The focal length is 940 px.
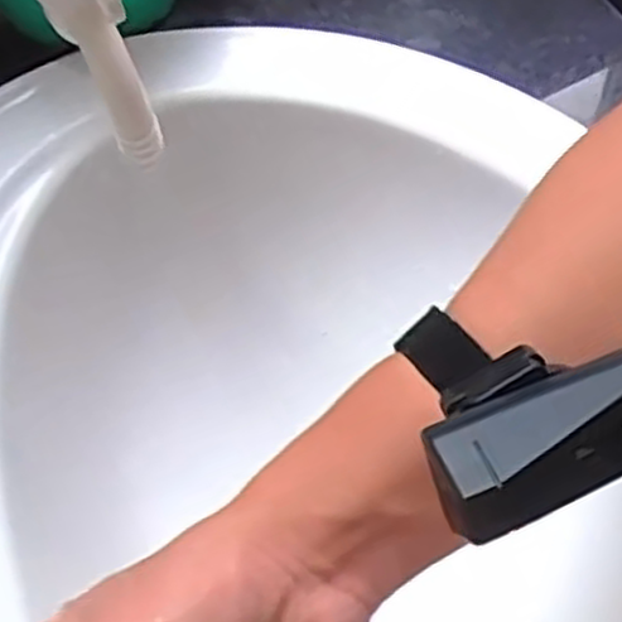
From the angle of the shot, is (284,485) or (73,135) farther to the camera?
(73,135)

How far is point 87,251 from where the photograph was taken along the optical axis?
47.2 centimetres

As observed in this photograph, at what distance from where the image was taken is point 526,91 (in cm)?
45.5

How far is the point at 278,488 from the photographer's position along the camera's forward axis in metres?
0.308

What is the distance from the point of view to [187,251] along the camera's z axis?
1.581 ft

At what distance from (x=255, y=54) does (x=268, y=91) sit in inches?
0.93

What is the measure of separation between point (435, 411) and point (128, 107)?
157 millimetres

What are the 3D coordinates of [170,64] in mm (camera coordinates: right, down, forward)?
(-71, -127, 484)

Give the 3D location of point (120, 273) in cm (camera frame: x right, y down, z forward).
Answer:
(-9.4, -1.9, 47.7)

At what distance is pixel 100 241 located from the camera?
0.473 metres

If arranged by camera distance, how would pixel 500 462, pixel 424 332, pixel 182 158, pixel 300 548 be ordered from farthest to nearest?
pixel 182 158, pixel 424 332, pixel 300 548, pixel 500 462

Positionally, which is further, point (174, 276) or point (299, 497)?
point (174, 276)

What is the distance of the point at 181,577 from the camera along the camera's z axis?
29.0cm

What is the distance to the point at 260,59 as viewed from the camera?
48.2 cm

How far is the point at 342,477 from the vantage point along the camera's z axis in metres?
0.304

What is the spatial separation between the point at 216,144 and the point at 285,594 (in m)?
0.248

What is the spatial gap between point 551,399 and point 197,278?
0.257m

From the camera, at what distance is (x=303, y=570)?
297mm

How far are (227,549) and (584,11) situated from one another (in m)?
0.354

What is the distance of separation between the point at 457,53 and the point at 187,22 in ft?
0.472

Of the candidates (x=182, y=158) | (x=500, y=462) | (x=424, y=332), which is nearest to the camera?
(x=500, y=462)

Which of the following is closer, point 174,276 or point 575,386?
point 575,386

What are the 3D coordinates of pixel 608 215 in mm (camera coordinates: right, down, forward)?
(99, -32, 304)
